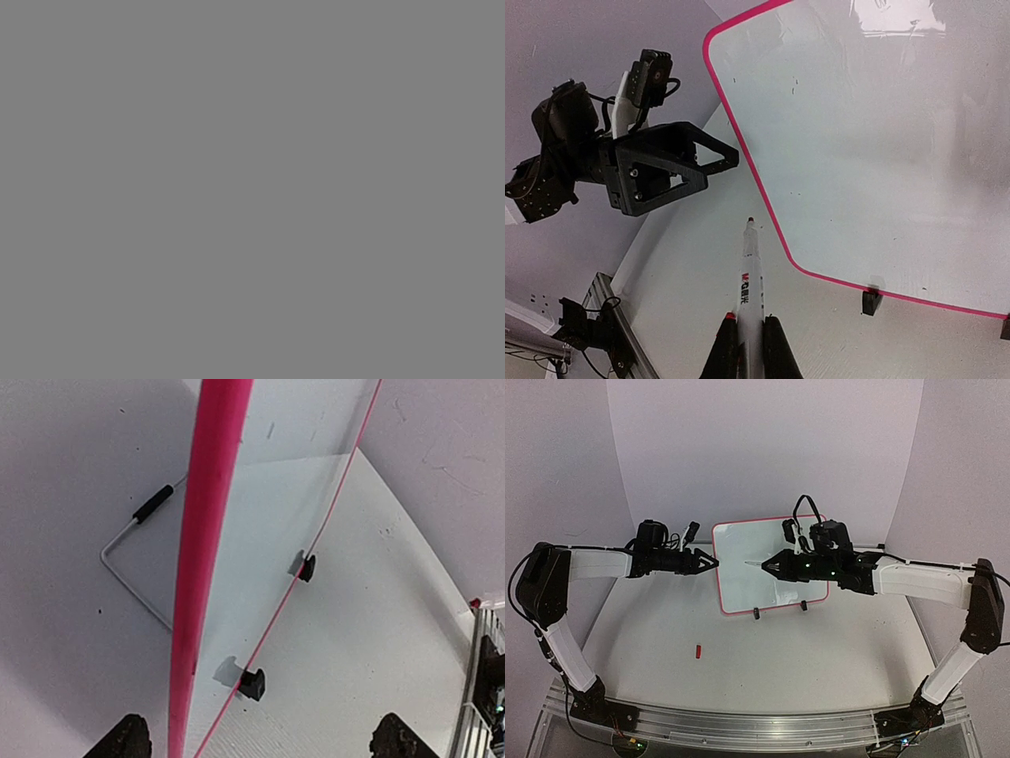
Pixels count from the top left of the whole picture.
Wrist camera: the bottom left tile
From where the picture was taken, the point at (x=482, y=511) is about 65.6 cm away.
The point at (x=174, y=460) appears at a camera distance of 38.6 cm.
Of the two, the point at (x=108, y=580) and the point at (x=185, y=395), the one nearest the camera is the point at (x=108, y=580).
